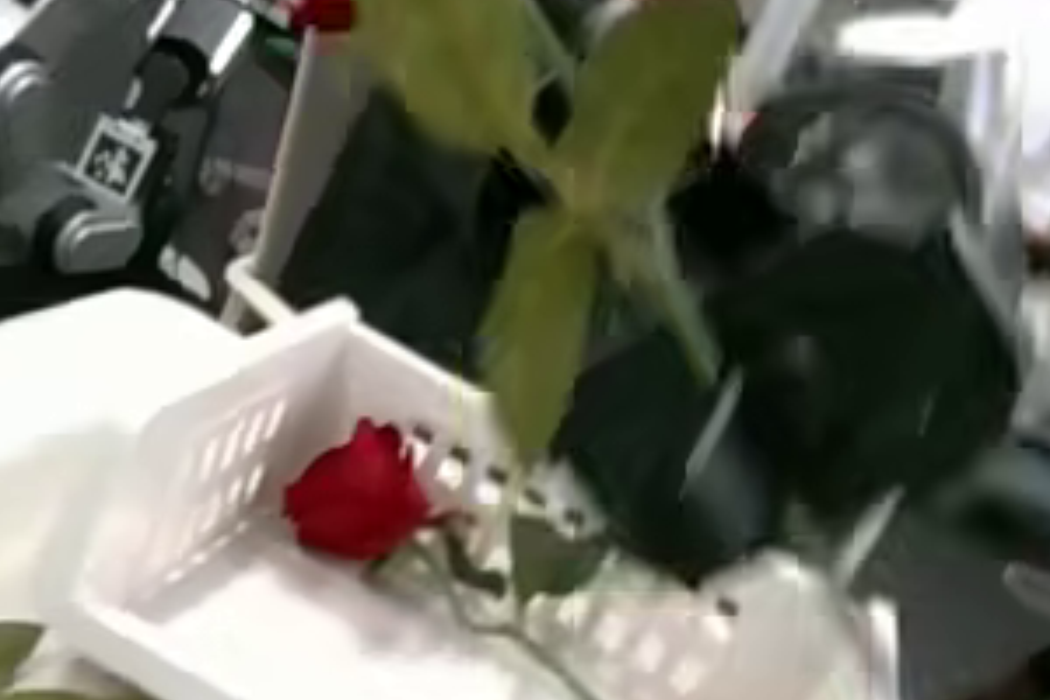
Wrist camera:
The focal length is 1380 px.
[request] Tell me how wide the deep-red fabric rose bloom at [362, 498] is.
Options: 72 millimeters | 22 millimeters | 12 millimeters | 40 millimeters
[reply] 72 millimeters
